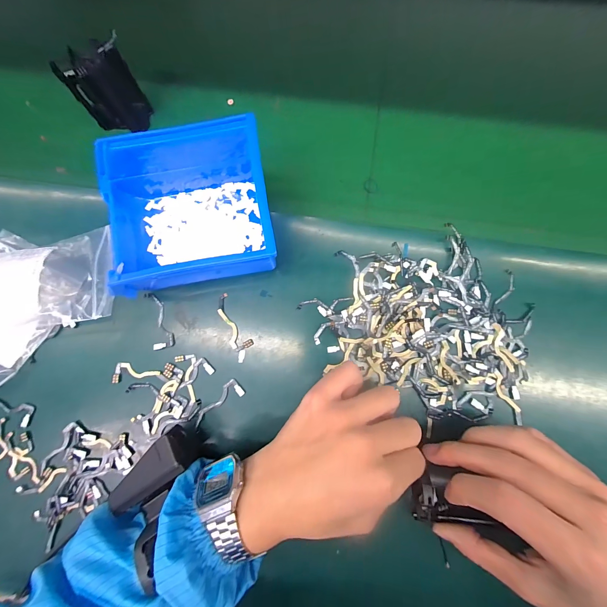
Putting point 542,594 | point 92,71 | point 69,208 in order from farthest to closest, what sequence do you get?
point 69,208 > point 92,71 > point 542,594

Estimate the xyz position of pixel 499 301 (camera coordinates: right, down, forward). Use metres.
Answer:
(0.174, -0.001, 0.256)

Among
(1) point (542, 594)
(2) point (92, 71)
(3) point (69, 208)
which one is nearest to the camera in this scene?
(1) point (542, 594)

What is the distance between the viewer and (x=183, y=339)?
0.860 feet

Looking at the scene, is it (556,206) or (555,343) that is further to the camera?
(556,206)

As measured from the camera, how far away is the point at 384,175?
28.9cm

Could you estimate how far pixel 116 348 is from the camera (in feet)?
0.866

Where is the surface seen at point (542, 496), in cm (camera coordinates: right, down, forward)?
(13.7, 11.1, 16.5)

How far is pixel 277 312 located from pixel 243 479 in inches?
5.15

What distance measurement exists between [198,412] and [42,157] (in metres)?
0.317

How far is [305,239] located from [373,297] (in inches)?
3.22

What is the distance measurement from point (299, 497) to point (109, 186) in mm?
279

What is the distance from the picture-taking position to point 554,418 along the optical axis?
0.778 ft

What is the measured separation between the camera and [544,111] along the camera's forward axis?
0.297 meters

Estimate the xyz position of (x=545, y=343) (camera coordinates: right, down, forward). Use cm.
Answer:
(21.1, 3.5, 25.1)

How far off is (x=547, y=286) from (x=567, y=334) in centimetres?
4.4

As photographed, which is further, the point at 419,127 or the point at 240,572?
the point at 419,127

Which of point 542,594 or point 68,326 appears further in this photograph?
point 68,326

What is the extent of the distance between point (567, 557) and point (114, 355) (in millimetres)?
338

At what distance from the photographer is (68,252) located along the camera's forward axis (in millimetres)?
268

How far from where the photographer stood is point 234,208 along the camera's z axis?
10.51 inches

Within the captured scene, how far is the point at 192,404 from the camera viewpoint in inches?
10.01

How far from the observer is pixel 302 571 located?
0.236 m
